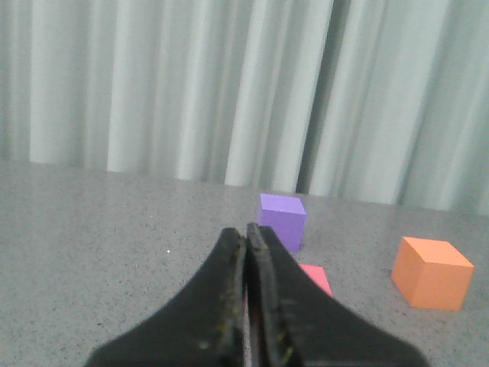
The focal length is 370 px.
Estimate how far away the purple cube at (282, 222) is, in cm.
49.6
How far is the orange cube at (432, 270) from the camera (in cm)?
46.1
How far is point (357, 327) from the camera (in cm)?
6.6
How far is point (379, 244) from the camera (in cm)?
58.3
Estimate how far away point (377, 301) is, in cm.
44.2
